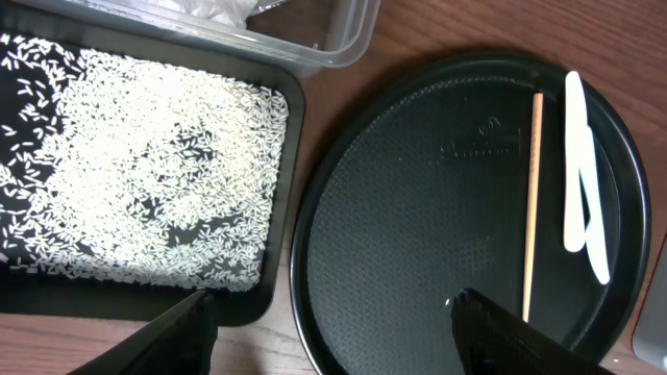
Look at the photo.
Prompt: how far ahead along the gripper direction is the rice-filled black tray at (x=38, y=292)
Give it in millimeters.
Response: around 110mm

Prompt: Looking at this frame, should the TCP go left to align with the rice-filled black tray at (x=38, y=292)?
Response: yes

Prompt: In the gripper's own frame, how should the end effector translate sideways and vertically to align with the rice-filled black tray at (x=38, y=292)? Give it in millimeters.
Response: 212mm left and 99mm down

